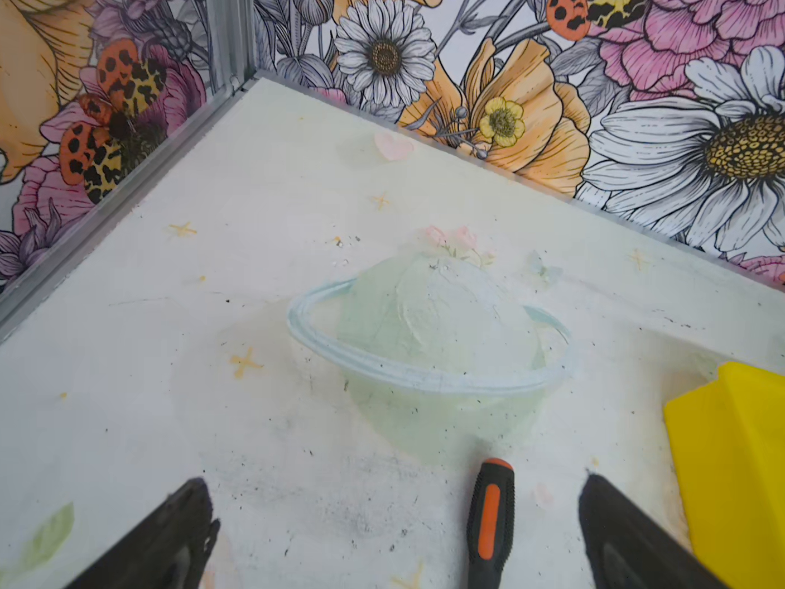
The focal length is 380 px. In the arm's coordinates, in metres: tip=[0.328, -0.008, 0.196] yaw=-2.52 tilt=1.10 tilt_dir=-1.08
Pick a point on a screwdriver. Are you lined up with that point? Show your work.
Screwdriver: pixel (491, 520)
Spot straight below the gripper: (325, 546)
Offset right in the image ≈ 0.103 m
Offset up in the image ≈ 0.011 m
Image right, in the arm's axes = (cos(yaw), sin(yaw)) = (cos(-2.52), sin(-2.52)) = (-0.813, -0.582)
Image up, in the arm's axes = (-sin(yaw), cos(yaw)) = (0.582, -0.813)
Move = offset right × image right + offset up × image up = 0.103 × (-0.813, -0.582) + 0.011 × (0.582, -0.813) = (-0.077, -0.069) m
Target = tip + move = (0.328, -0.008) + (-0.077, -0.069) = (0.251, -0.077) m
Distance to move = √((-0.077)² + (-0.069)²) = 0.103 m
Lined up (within 0.02 m)? 0.103 ≥ 0.02, so no
